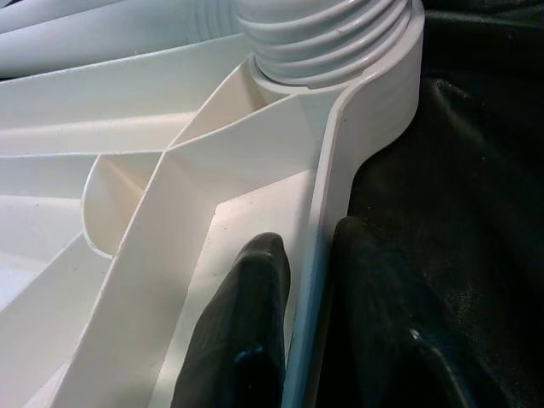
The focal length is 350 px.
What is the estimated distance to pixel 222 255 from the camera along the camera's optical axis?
13.9 centimetres

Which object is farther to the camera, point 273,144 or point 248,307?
point 273,144

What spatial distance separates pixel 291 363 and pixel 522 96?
0.13m

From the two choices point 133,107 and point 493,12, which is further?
point 133,107

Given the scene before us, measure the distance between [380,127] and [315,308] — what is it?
76 millimetres

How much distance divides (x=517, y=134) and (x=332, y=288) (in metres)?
0.09

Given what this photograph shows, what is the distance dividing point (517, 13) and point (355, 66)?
85mm

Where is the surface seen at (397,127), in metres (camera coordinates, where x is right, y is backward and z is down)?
(0.048, -0.133, -0.029)

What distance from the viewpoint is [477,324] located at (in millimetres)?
95

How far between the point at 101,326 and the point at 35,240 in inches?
4.83

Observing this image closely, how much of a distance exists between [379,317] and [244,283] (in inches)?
1.06

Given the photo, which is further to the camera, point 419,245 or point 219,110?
point 219,110

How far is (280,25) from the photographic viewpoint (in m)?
0.10

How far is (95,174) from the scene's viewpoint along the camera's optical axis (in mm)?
145

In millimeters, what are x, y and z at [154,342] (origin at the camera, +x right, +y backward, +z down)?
(-40, -119, 47)

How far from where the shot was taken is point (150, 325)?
0.12m

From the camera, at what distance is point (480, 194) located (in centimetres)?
11.5

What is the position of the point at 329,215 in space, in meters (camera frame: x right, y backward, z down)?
(0.015, -0.093, 0.003)

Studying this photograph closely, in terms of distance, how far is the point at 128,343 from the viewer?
11.1 centimetres

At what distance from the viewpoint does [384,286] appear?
0.213ft

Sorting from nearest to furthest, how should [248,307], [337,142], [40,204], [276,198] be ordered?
[248,307], [337,142], [276,198], [40,204]

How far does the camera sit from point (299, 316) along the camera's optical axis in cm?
7.6

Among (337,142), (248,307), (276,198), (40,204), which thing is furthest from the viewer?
(40,204)
